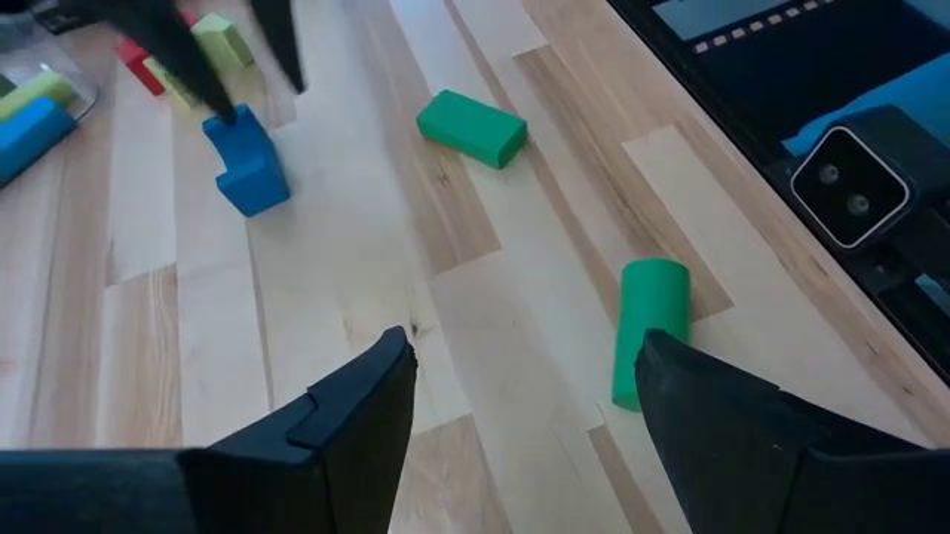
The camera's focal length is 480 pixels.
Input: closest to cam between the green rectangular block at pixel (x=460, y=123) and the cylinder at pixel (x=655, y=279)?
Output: The cylinder is in front.
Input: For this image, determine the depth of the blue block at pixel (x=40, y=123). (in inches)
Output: Around 13.0 in.
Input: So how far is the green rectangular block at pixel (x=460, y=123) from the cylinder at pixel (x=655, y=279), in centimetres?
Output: approx 14.5 cm
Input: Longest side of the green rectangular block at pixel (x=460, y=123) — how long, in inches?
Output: 2.5 in, roughly.
